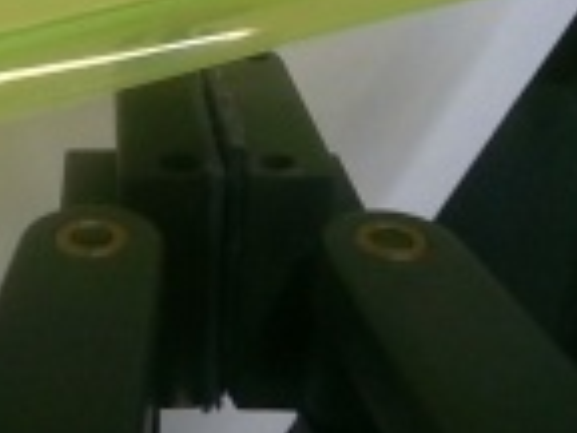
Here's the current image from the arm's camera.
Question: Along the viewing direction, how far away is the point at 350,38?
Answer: 5.5 inches or so.

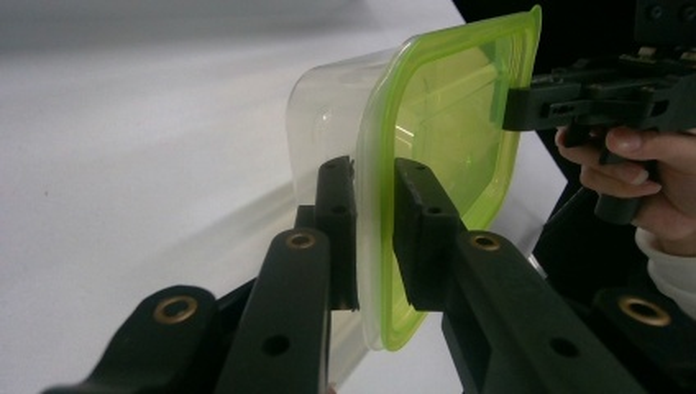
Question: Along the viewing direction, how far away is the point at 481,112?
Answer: 7.9 inches or so.

